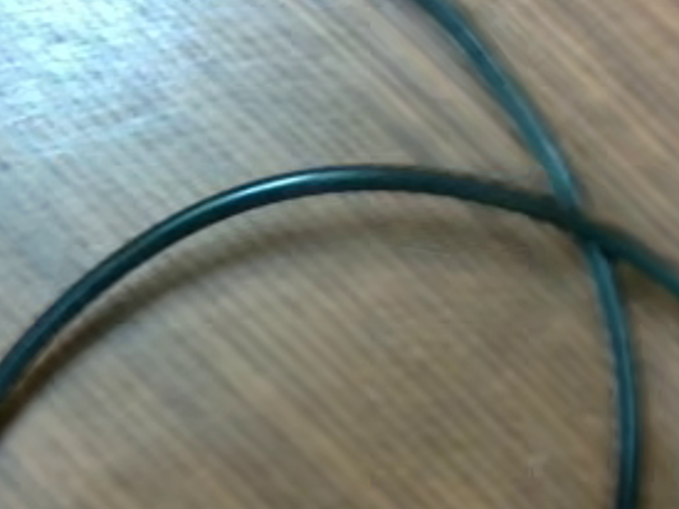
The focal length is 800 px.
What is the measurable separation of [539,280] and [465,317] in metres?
0.01

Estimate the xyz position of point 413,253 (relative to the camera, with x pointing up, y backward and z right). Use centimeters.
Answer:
(0.0, -11.0, 1.0)

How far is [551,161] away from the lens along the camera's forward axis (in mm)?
111

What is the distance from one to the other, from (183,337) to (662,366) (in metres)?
0.07

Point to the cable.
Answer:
(324,184)

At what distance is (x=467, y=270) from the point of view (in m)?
0.11

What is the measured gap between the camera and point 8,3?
0.380 ft

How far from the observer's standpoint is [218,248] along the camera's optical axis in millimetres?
112

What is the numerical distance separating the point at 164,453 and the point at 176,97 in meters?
0.05

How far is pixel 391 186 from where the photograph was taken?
0.11m

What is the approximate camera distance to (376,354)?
0.11 meters

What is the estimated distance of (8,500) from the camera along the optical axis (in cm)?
11.0

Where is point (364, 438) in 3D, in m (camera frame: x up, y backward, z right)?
(-0.025, -0.109, 0.003)

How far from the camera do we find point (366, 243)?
11.1 cm
